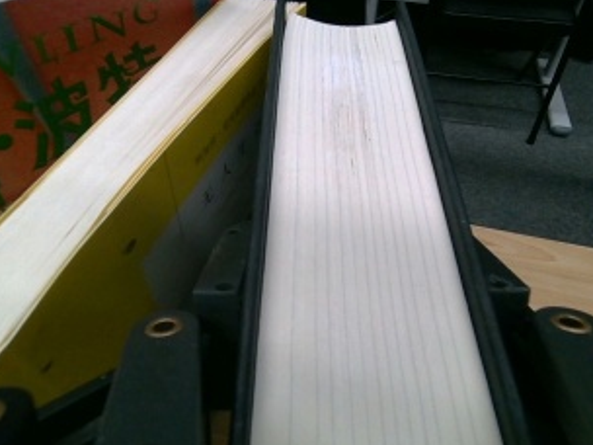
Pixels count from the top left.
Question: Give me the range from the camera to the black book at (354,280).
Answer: 7.7 cm

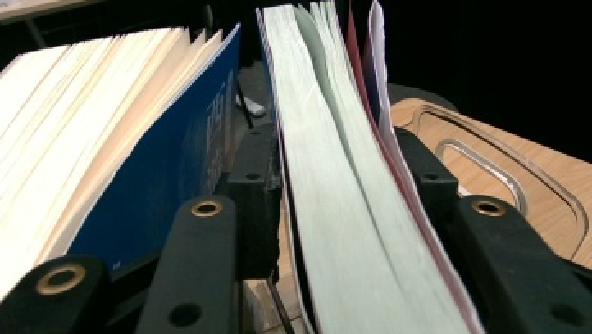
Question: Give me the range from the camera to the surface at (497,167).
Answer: 22.2 cm

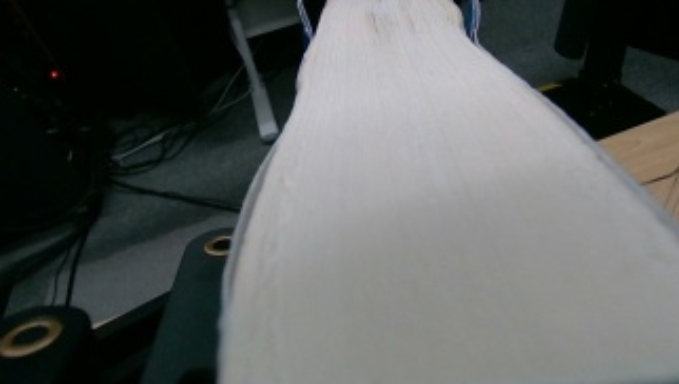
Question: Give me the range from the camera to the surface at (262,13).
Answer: 174.0 cm

